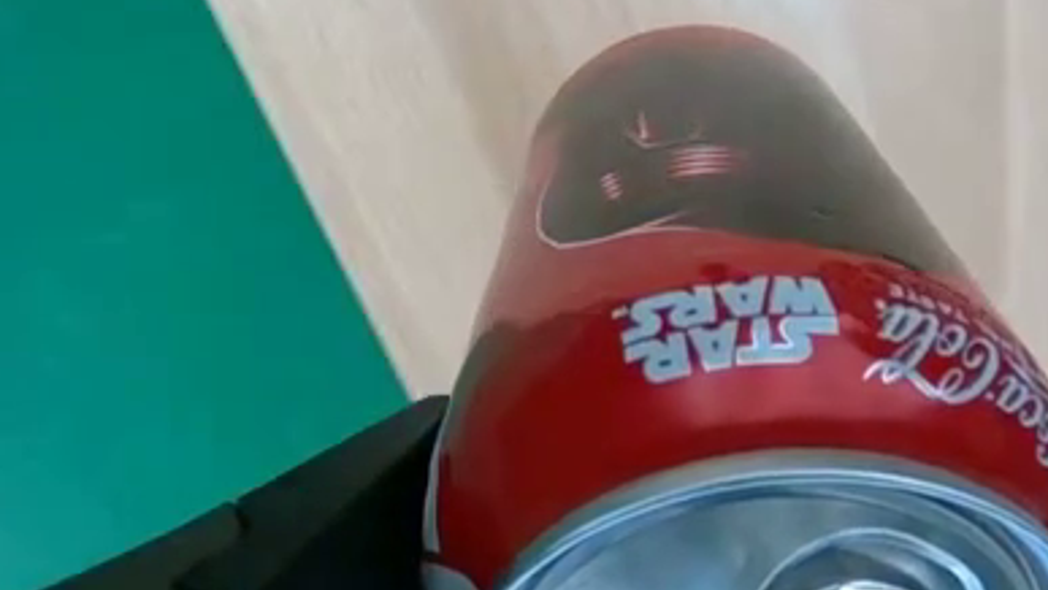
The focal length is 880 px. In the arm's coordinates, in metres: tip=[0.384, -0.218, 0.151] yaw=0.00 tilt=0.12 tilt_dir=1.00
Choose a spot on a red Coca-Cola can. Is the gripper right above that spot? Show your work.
Red Coca-Cola can: pixel (767, 420)
Spot straight below the gripper: (738, 434)
Offset right in the image ≈ -0.005 m (measured parallel to the ground, though from here the point appears right of the landing spot)
Offset up in the image ≈ 0.019 m
Image right, in the arm's axes = (cos(yaw), sin(yaw)) = (cos(0.00), sin(0.00)) = (1.000, 0.000)
Image up, in the arm's axes = (-sin(yaw), cos(yaw)) = (0.000, 1.000)
Move = offset right × image right + offset up × image up = -0.005 × (1.000, 0.000) + 0.019 × (0.000, 1.000) = (-0.005, 0.019) m
New position = tip + move = (0.384, -0.218) + (-0.005, 0.019) = (0.379, -0.199) m
Length of the move = √((-0.005)² + 0.019²) = 0.01965 m
Lined up (within 0.02 m)? 0.01965 < 0.02, so yes
